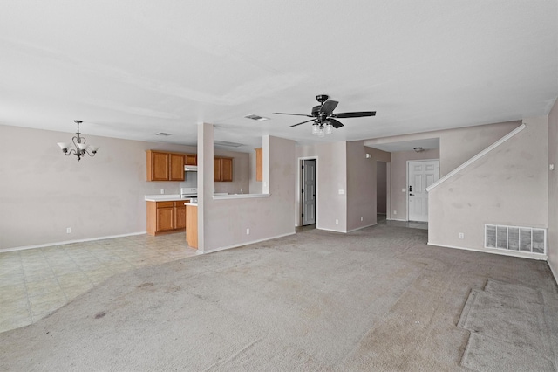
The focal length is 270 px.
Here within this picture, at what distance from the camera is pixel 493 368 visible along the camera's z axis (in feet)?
6.26

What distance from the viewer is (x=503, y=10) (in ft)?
5.79

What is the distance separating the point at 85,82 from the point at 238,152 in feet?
20.6

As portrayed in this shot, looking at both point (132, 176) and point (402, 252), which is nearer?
point (402, 252)

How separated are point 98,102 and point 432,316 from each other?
4.72m

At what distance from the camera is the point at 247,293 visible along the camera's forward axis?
3.19 meters

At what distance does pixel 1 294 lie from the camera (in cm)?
320

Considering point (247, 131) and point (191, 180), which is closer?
point (247, 131)

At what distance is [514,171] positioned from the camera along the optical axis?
478cm

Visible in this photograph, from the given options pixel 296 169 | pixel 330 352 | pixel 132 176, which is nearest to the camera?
pixel 330 352

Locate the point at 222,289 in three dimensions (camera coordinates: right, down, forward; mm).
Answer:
(-680, 1250, 3322)

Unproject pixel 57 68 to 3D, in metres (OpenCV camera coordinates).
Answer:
(-2.12, -1.12, 2.63)

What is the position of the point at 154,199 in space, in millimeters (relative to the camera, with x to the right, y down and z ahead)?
(-3053, 332, 6750)

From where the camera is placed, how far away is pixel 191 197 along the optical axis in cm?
745

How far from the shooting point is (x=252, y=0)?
1.66m

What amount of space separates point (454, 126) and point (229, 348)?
554 centimetres

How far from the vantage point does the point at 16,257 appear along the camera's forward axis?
4.76 metres

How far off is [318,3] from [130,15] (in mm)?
1230

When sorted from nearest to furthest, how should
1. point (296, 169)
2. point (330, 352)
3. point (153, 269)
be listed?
point (330, 352), point (153, 269), point (296, 169)

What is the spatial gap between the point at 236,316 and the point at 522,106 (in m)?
4.78

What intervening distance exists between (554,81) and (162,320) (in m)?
4.81

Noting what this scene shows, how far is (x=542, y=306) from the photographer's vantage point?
9.24 ft

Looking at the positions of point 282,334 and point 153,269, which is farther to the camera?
point 153,269
